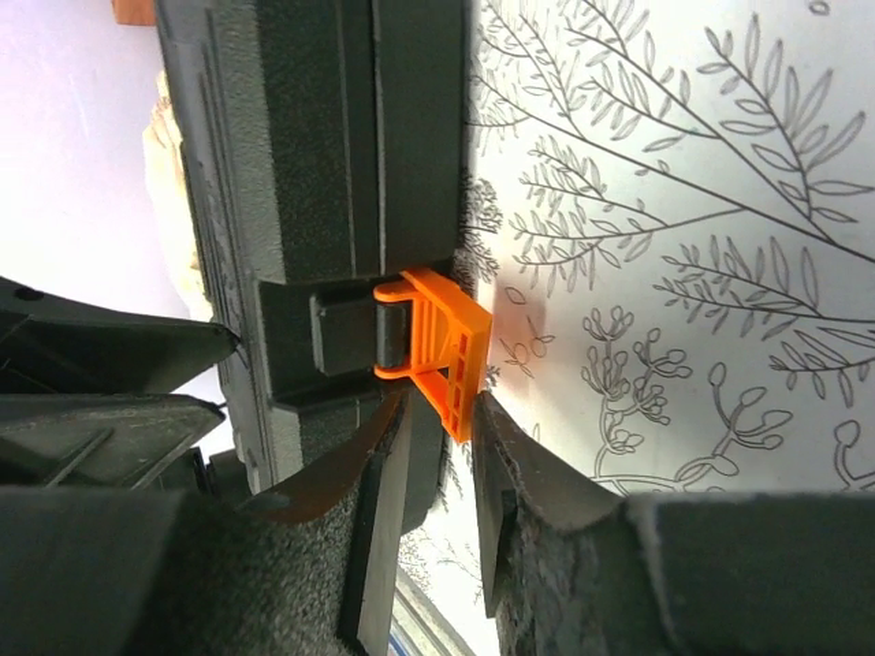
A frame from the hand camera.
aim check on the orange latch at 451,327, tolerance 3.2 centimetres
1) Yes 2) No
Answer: 1
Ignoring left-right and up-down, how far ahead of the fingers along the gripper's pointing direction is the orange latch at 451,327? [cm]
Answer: 1.3 centimetres
